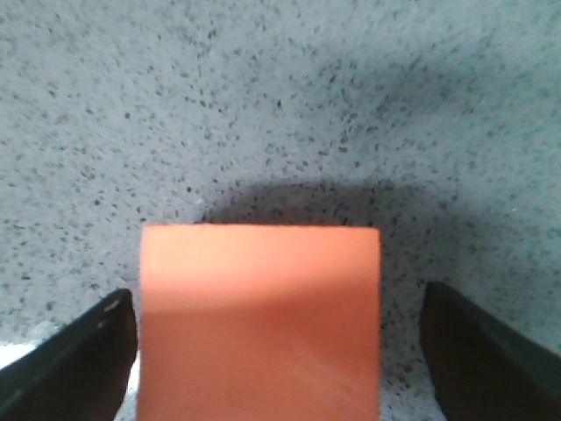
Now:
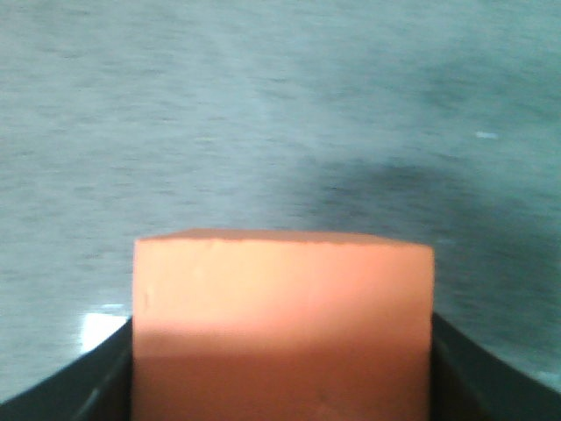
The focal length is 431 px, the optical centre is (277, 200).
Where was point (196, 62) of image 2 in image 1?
out of view
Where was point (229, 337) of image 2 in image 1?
moved
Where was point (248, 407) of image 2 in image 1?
moved
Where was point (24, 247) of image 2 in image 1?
out of view
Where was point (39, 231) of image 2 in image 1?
out of view
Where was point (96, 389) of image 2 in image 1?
on the gripper
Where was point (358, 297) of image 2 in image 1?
moved
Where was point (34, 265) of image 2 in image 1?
out of view
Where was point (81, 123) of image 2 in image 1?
out of view
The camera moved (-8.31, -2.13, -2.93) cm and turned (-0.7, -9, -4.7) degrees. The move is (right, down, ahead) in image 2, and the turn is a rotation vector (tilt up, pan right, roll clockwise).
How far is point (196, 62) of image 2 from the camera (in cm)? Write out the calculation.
In image 1: out of view, so can't triangulate
Estimated depth ≈ 22.5 cm
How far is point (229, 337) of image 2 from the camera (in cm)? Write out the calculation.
In image 1: it moved, so can't triangulate
Estimated depth ≈ 8.1 cm
